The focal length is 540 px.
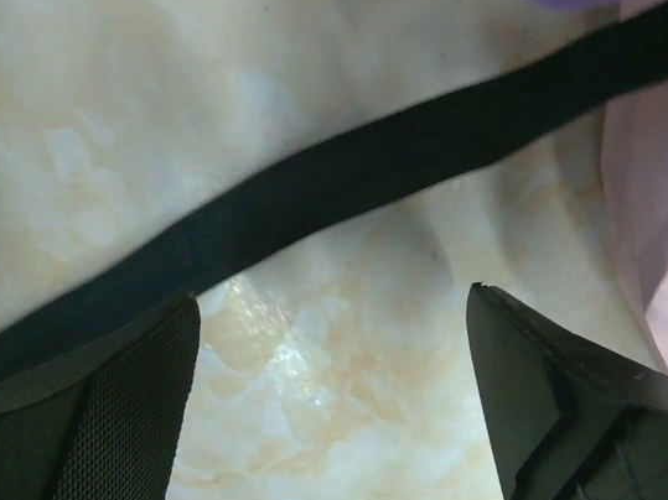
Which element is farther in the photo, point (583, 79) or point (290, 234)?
point (290, 234)

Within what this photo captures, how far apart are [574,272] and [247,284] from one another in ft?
0.339

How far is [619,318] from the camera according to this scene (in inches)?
6.61

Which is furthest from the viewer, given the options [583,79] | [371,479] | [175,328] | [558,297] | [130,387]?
[371,479]

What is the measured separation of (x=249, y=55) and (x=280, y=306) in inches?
3.12

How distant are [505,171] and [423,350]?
0.064 meters

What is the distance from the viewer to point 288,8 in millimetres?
148

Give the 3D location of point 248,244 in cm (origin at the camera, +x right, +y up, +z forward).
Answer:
(-2.7, 0.2, 17.1)

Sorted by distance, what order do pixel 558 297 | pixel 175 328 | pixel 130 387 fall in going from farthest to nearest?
1. pixel 558 297
2. pixel 175 328
3. pixel 130 387

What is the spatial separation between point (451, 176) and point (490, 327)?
0.051 metres

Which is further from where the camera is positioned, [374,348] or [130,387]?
[374,348]

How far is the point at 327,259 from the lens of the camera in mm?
171

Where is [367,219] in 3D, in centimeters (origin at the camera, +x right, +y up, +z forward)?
(1.0, 0.9, 16.5)

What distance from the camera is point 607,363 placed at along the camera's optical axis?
92 millimetres

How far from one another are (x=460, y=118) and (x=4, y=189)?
14.7 cm

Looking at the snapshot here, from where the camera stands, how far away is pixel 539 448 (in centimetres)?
9.9

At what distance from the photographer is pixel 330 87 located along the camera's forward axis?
0.506 ft

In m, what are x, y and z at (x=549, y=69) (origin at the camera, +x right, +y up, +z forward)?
(0.060, 0.050, 0.146)

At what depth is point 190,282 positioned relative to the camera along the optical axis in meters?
0.178

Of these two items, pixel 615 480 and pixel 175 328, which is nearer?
pixel 615 480

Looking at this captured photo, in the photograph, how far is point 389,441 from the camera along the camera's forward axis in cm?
19.0

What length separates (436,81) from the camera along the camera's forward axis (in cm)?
15.1

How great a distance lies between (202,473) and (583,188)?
16.6 centimetres
